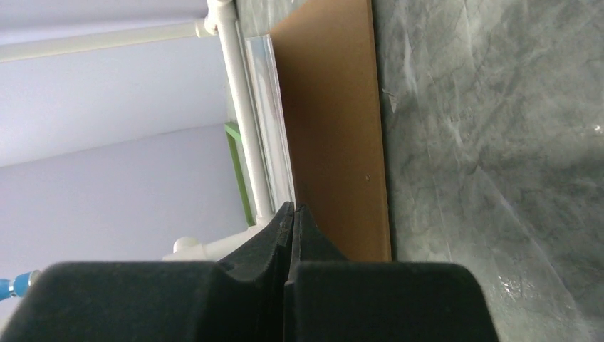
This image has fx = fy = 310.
Query: L/R offset to the brown backing board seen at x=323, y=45 from the tips? In cm, please.
Result: Right: 1.4 centimeters
Query: If the hand keeps moving straight where it points, how far until the fingertips are level with the brown backing board? In cm, please.
Result: 6.8 centimeters
